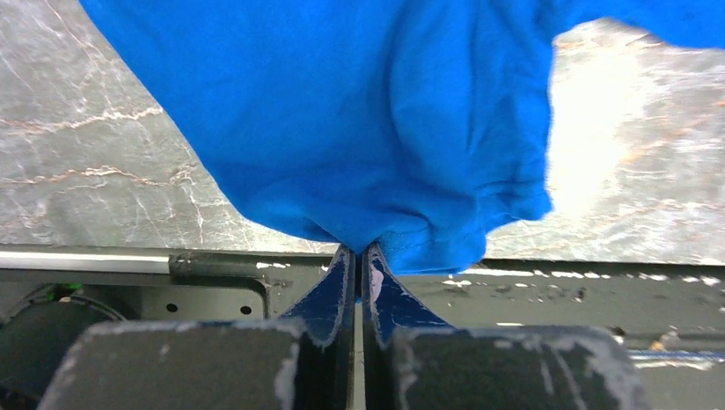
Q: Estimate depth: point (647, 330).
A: 0.242 meters.
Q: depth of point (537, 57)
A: 0.161 meters.
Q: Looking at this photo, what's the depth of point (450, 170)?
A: 0.174 meters.
